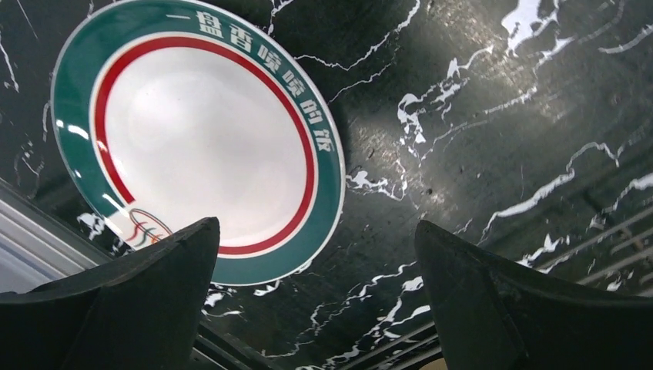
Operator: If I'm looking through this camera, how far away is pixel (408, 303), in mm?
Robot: 269 millimeters
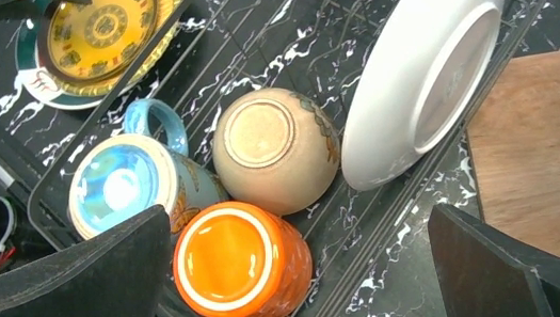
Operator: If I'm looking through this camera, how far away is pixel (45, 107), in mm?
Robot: 550 millimeters
